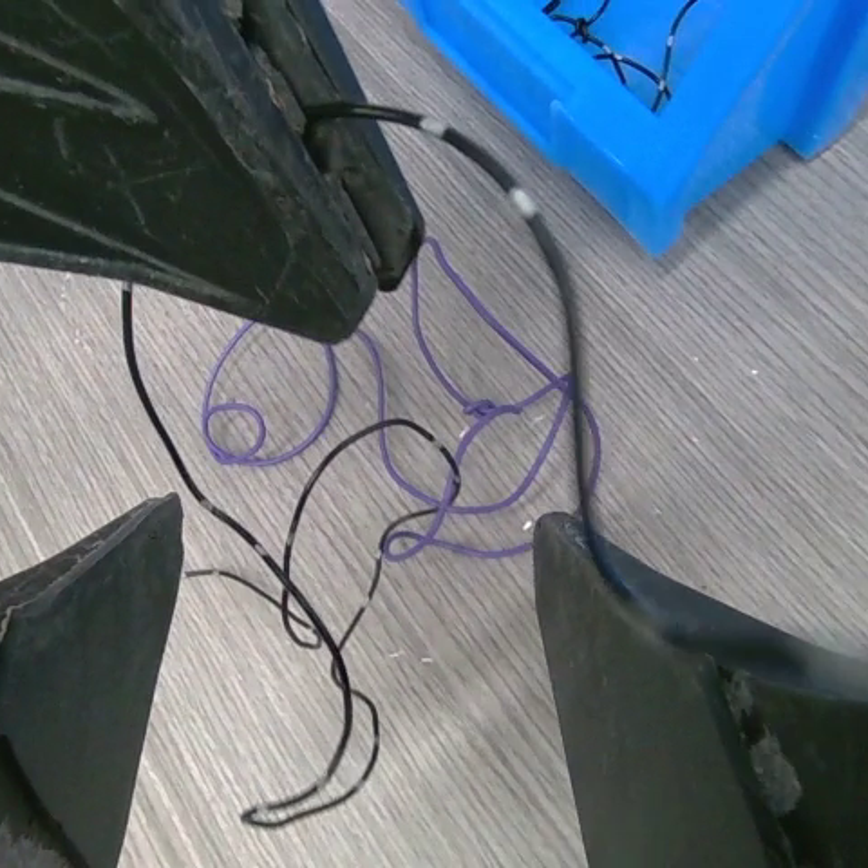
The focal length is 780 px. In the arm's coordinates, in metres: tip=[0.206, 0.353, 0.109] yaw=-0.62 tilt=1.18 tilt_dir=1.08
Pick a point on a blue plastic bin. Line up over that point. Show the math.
Blue plastic bin: at (565, 103)
Spot straight below the gripper: (447, 575)
Gap right in the picture ≈ 0.044 m
Gap up in the picture ≈ 0.112 m
Picture right, in the arm's axes = (cos(yaw), sin(yaw)) = (cos(-0.62), sin(-0.62)) = (0.814, -0.581)
Picture up, in the arm's axes = (-sin(yaw), cos(yaw)) = (0.581, 0.814)
Move = gap right * picture right + gap up * picture up = 0.044 * (0.814, -0.581) + 0.112 * (0.581, 0.814) = (0.101, 0.066) m
New position = tip + move = (0.206, 0.353) + (0.101, 0.066) = (0.307, 0.419) m
Distance to move = sqrt(0.101^2 + 0.066^2) = 0.121 m
Lined up already (within 0.02 m)? 0.121 >= 0.02, so no
